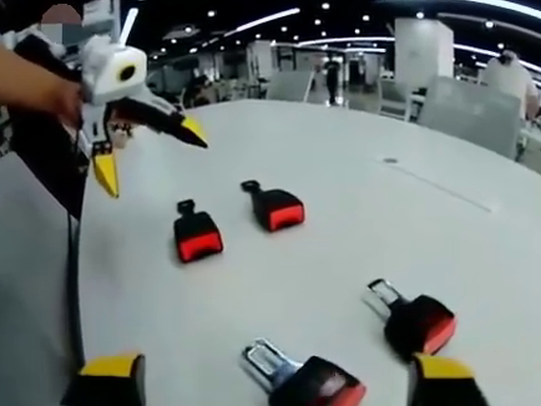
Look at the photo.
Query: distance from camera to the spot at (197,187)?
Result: The spot at (197,187) sits about 45.2 cm away.
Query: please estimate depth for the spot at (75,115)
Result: Somewhere near 25.8 cm.
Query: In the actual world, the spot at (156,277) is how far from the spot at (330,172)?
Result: Looks like 35.3 cm.
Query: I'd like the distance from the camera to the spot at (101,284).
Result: Maybe 24.2 cm.
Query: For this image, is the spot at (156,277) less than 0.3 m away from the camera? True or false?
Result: true
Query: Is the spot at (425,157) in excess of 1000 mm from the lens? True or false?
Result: false
